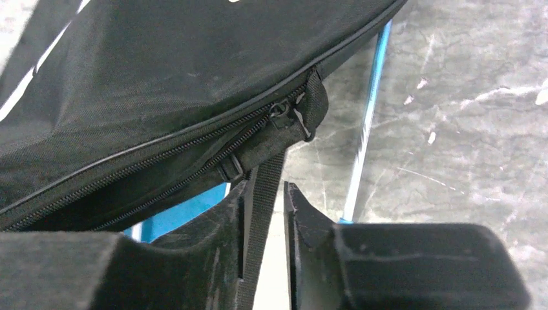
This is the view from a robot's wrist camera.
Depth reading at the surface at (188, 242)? Approximately 69 mm.
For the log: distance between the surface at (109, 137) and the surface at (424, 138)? Approximately 204 mm.
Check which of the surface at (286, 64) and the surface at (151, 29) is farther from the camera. The surface at (151, 29).
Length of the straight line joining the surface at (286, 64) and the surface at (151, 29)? Approximately 107 mm.
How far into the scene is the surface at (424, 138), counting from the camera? Approximately 201 mm.
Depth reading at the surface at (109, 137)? Approximately 152 mm.
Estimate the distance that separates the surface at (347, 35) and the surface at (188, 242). Approximately 135 mm.
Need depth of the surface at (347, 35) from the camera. Approximately 153 mm.
